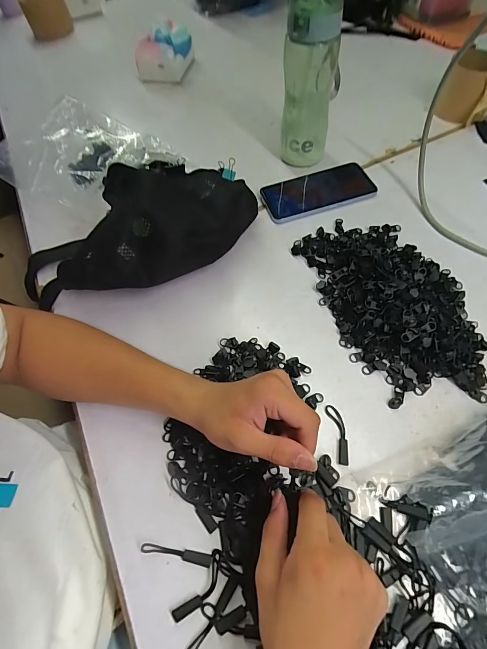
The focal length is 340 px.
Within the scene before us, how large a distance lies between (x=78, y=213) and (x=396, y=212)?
468 millimetres

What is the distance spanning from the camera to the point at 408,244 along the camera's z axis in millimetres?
445

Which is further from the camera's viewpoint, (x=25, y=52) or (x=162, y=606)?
(x=25, y=52)

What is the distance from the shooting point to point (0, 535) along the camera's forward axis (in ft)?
0.93

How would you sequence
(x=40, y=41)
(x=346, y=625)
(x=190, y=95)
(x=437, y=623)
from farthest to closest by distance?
(x=40, y=41) > (x=190, y=95) > (x=437, y=623) > (x=346, y=625)

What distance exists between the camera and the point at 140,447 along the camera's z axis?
0.34 metres

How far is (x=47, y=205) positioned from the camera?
21.00 inches

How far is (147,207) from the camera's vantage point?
14.49 inches

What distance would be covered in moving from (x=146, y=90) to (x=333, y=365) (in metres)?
0.70

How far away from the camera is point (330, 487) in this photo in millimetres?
307

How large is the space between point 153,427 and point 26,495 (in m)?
0.12

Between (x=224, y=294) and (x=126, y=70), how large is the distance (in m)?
0.68

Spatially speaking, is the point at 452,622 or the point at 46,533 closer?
the point at 452,622

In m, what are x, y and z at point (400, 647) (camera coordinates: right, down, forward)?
(0.118, 0.243, 0.255)

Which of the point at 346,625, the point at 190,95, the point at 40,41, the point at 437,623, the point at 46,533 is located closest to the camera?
the point at 346,625

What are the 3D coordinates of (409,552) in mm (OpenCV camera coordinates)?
(136, 187, 277)

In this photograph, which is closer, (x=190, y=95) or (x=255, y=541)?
(x=255, y=541)

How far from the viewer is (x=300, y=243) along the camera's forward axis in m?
0.46

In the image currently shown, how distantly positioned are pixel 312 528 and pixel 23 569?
250mm

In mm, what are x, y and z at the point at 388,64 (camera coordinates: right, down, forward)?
(315, -567, 739)

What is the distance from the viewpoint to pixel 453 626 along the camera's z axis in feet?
0.84

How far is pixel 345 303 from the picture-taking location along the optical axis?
402mm

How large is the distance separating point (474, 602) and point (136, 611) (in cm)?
26.3
